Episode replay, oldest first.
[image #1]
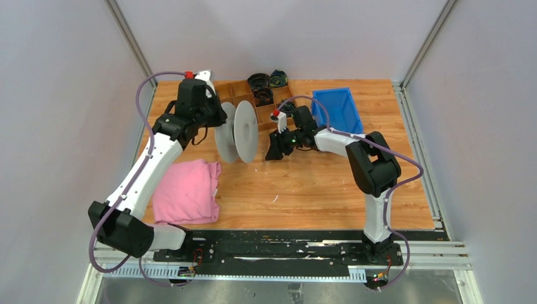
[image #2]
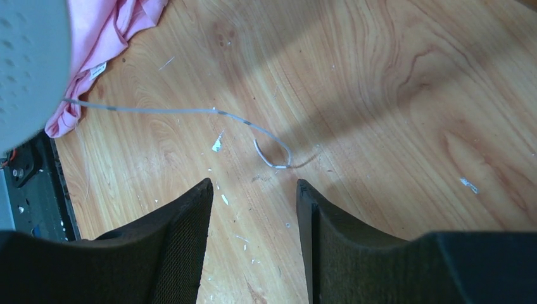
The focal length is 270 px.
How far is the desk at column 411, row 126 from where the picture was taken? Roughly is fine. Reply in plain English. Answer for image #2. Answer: In camera coordinates, the desk at column 411, row 126 has a depth of 0.15 m.
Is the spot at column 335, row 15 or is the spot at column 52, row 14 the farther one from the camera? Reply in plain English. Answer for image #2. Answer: Out of the spot at column 335, row 15 and the spot at column 52, row 14, the one further from the camera is the spot at column 335, row 15.
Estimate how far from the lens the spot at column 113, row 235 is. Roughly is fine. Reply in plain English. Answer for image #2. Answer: The z-distance from the camera to the spot at column 113, row 235 is 0.07 m.
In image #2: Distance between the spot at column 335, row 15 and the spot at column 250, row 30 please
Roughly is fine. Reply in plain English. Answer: The Euclidean distance from the spot at column 335, row 15 to the spot at column 250, row 30 measures 0.06 m.
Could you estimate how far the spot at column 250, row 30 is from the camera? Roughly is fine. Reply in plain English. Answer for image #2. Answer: The estimated depth of the spot at column 250, row 30 from the camera is 0.20 m.
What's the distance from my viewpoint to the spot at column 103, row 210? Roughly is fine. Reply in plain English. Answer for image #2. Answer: The camera is separated from the spot at column 103, row 210 by 0.29 m.
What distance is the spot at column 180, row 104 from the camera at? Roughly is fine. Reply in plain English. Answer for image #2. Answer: From the look of it, the spot at column 180, row 104 is 0.23 m from the camera.
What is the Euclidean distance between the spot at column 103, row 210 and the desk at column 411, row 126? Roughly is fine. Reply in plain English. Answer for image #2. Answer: The spot at column 103, row 210 and the desk at column 411, row 126 sit about 0.30 m from each other.
